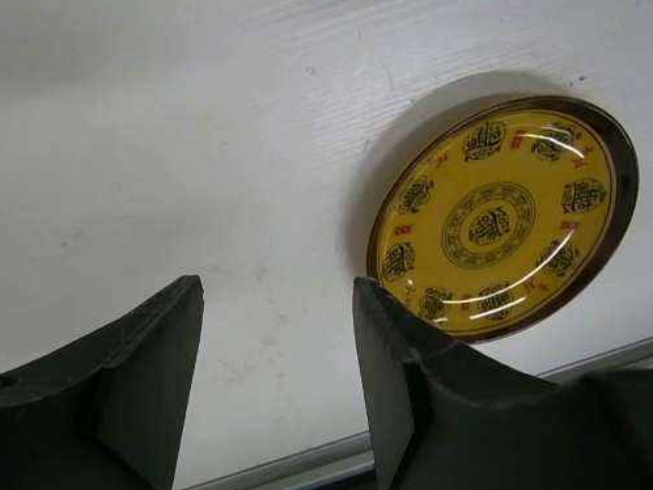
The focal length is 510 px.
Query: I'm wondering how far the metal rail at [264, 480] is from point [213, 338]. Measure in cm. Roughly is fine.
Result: 14 centimeters.
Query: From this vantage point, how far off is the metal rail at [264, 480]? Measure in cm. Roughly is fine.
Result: 37 centimeters.
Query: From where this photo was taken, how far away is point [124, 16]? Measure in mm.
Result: 188 millimeters.
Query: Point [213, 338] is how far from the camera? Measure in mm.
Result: 287 millimeters.
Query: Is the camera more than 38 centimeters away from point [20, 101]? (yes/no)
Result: No.
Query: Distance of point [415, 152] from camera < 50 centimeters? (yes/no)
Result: Yes.
